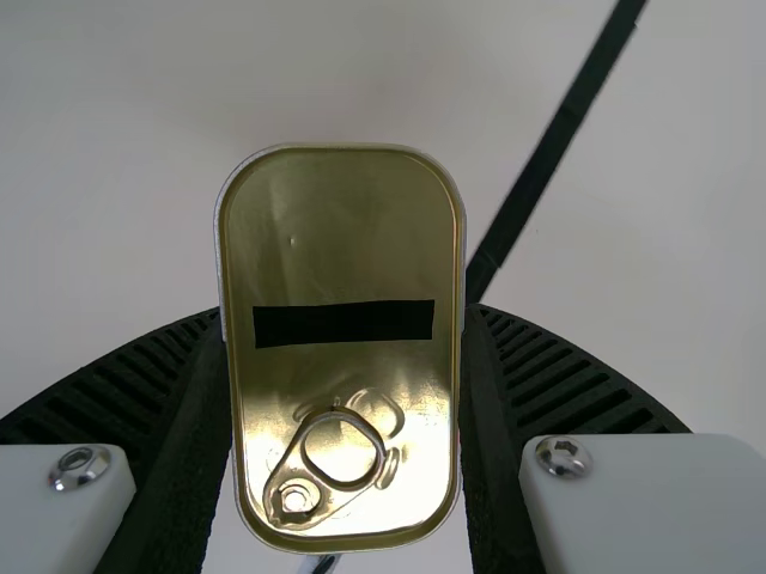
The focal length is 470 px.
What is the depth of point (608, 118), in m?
0.289
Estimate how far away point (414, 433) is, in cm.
11.2
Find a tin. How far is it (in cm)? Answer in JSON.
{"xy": [341, 238], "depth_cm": 10.5}
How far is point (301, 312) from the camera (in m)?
0.106
